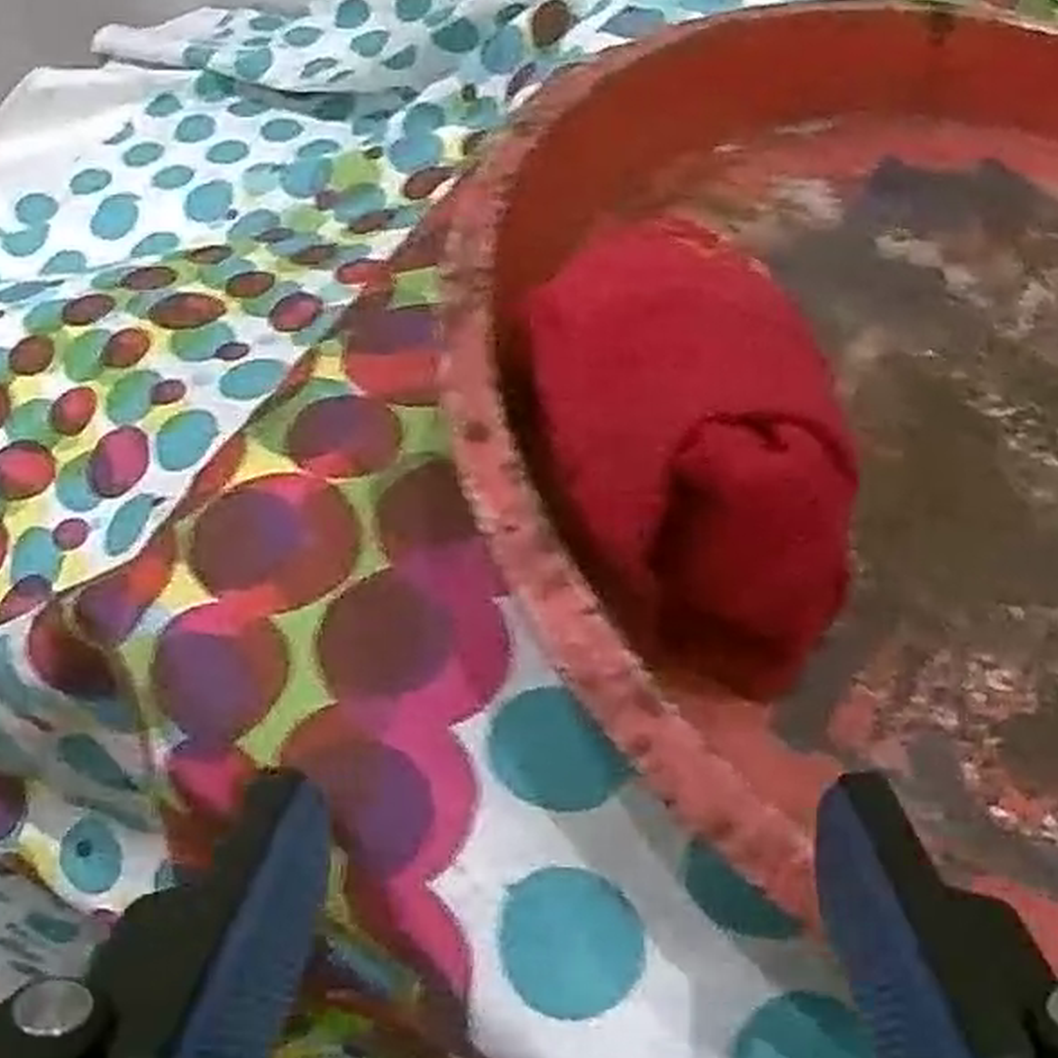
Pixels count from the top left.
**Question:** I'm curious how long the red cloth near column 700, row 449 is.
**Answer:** 92 millimetres

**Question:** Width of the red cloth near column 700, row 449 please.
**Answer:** 47 millimetres

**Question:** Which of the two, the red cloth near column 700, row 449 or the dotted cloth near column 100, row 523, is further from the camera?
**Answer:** the dotted cloth

